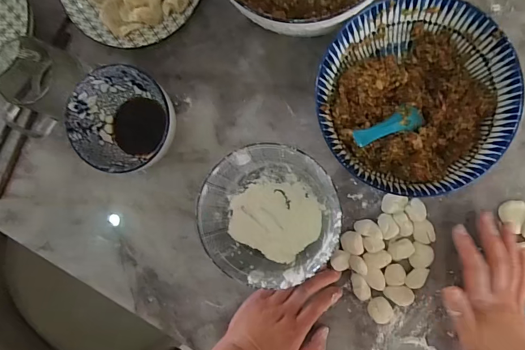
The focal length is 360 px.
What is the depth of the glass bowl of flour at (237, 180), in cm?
43.8
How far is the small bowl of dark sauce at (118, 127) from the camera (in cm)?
45.9
